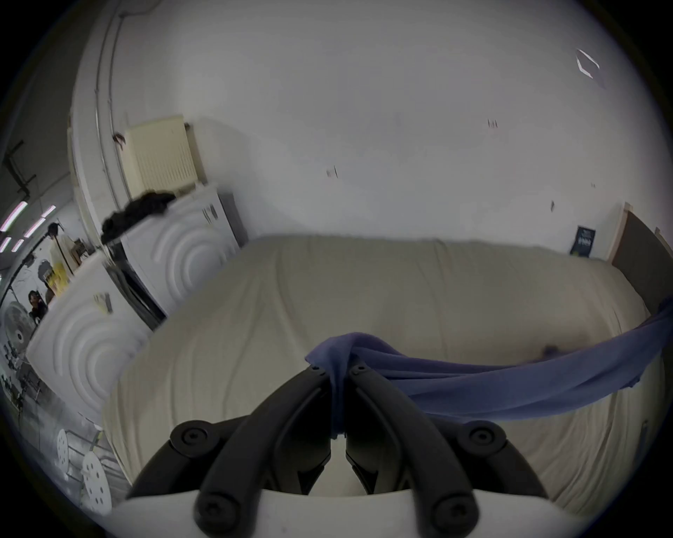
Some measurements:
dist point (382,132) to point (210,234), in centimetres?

91.6 centimetres

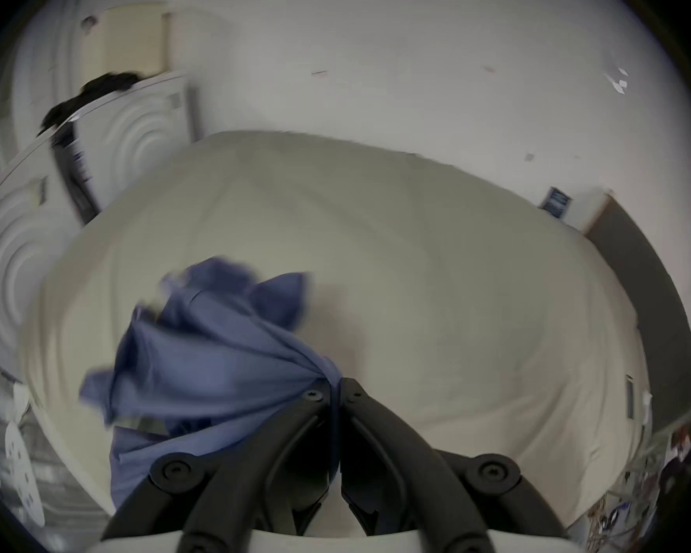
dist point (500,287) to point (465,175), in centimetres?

60.0 centimetres

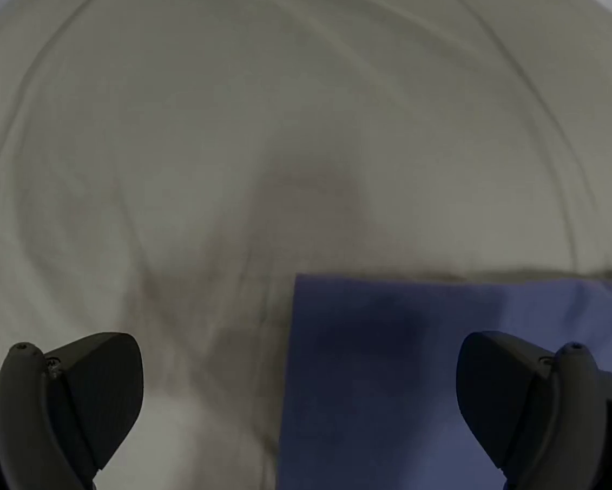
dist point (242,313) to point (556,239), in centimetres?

14.9 centimetres

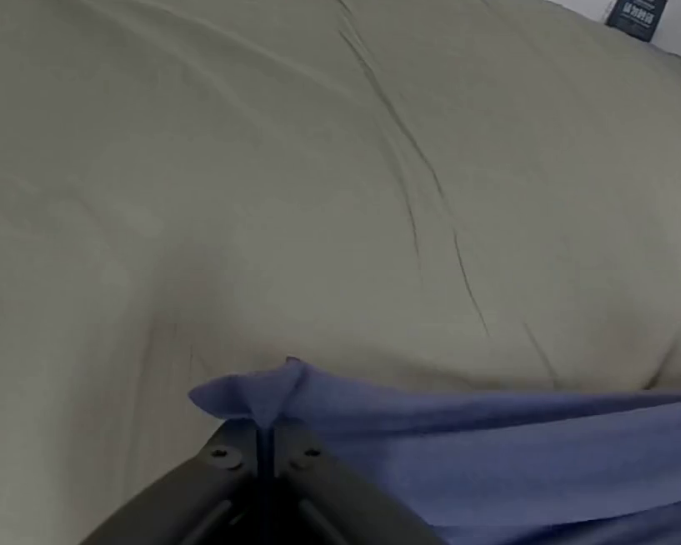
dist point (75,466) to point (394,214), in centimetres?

26.7 centimetres

